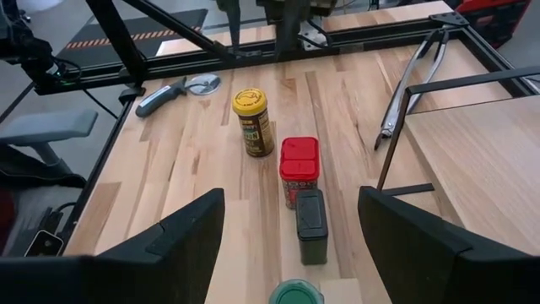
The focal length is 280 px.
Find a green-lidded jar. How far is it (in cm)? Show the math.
Position in the image: (293, 290)
Edge pixels: (273, 291), (318, 291)
Span in the image = 318 − 273 = 45 px
True span ≈ 3.6 cm
Distance = focal length × true span ÷ span in the image = 280 × 3.6 ÷ 45 = 22.4 cm
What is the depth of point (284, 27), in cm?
34.4
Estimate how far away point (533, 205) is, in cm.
19.9
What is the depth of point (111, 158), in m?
0.512
